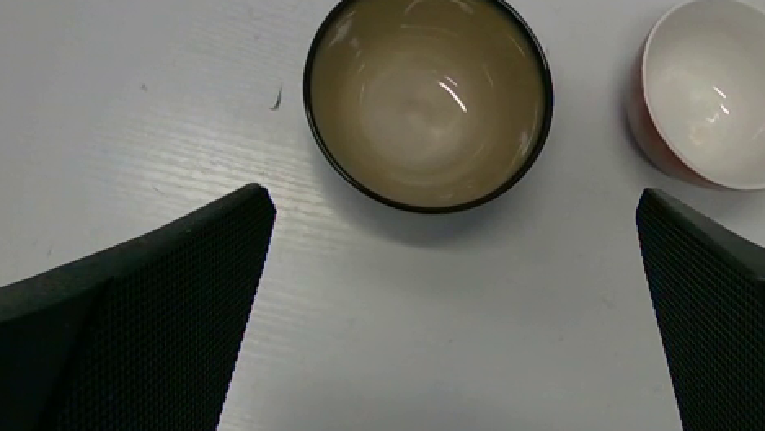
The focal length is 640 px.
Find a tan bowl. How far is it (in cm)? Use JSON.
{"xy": [426, 85], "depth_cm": 36.2}
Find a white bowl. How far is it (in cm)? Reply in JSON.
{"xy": [728, 82], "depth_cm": 40.9}
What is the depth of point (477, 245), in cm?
36.4
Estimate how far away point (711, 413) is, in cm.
10.1
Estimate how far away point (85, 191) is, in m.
0.32
